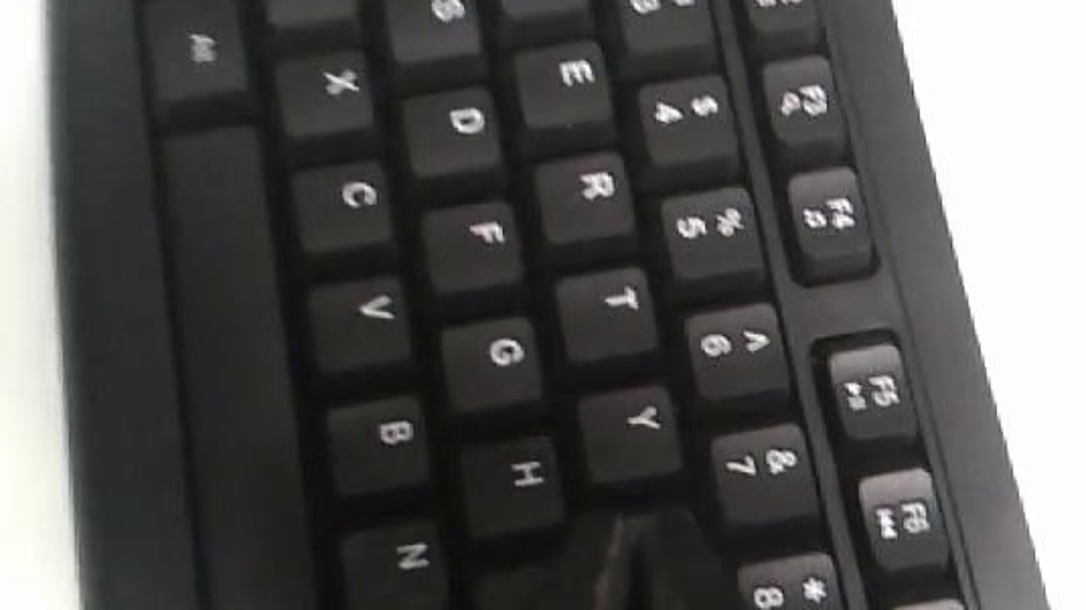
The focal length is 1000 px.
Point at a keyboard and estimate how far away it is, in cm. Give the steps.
Location: (483, 227)
Opposite edges: (72, 399), (987, 389)
Size in pixels = sqrt((987 - 72)^2 + (399 - 389)^2) = 915 px
Real size ≈ 14.2 cm
Distance = focal length * real size / size in pixels = 1000 * 14.2 / 915 = 15.5 cm
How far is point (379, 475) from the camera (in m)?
0.15
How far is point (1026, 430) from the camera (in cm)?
16.8
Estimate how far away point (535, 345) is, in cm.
15.4
